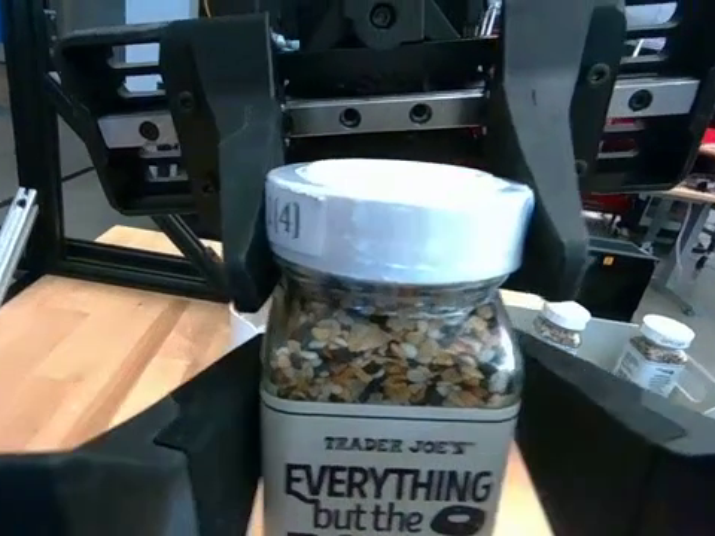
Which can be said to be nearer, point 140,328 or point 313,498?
point 313,498

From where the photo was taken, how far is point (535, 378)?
0.09 meters

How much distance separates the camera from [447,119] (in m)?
0.14

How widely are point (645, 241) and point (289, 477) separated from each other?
4267 mm

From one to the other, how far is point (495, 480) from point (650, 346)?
0.48 meters

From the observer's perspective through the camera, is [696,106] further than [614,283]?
No

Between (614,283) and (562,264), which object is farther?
(614,283)

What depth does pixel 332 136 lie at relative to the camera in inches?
5.71

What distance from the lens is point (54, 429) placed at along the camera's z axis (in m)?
0.37

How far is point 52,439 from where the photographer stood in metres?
0.36

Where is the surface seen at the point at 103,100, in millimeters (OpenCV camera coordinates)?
(-78, -51, 143)

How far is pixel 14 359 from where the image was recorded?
1.410 ft

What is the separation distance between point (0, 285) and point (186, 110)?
0.51 meters

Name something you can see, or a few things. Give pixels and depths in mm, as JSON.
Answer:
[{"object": "jar", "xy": [391, 343], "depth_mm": 73}]

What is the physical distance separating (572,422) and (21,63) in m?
0.59

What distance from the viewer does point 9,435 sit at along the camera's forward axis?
1.160 feet

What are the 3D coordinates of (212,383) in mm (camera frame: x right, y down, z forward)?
(-24, 19, 77)

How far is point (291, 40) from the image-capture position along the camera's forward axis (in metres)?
0.15
